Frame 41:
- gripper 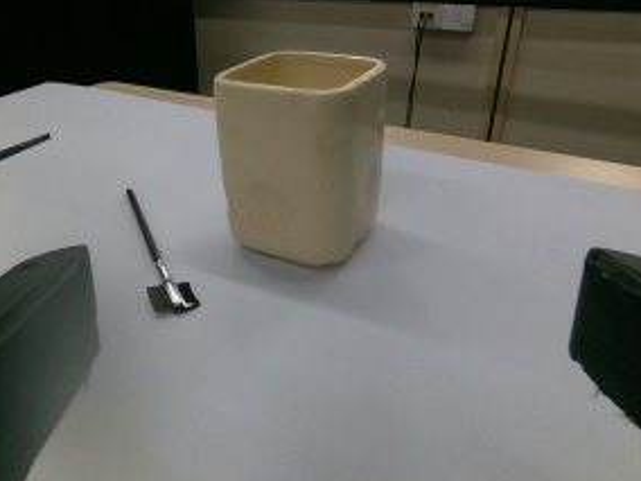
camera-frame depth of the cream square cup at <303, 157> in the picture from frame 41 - 254 millimeters.
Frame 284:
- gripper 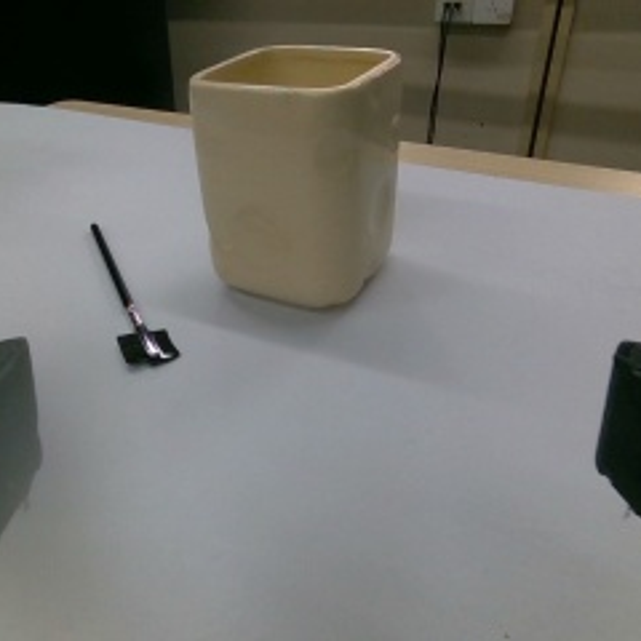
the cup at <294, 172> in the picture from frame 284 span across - 97 millimeters.
